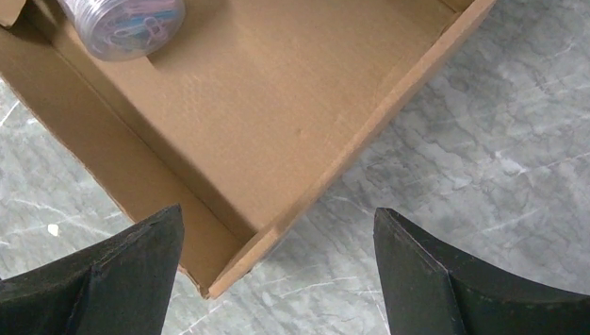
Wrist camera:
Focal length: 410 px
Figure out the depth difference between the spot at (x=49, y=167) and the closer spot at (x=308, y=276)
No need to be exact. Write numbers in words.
Two inches.
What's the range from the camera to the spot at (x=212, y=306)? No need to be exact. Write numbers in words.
Eleven inches.
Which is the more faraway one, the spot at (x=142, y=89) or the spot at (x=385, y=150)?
The spot at (x=142, y=89).
